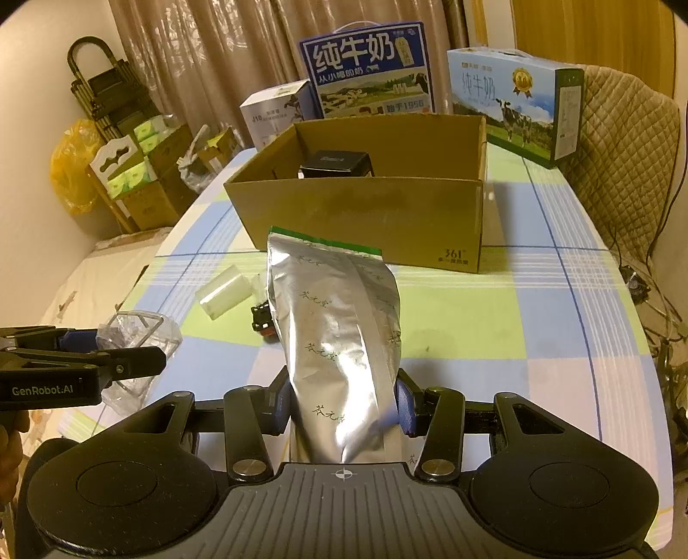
<question>the silver foil pouch at (339, 327) further than 7 centimeters from cam</question>
<answer>Yes.</answer>
<question>Which would the camera see as farther away: the surface at (360, 252) or the surface at (500, 103)?</question>
<answer>The surface at (500, 103).</answer>
<question>Q: distance between the silver foil pouch at (339, 327) and the surface at (500, 103)?</question>
<answer>61.7 centimeters.</answer>
<question>What's the distance to the surface at (467, 223) from the camera position?</question>
<answer>31.7 centimeters.</answer>
<question>Need to know the nearer one: the surface at (254, 79) or the surface at (610, 314).</question>
<answer>The surface at (610, 314).</answer>
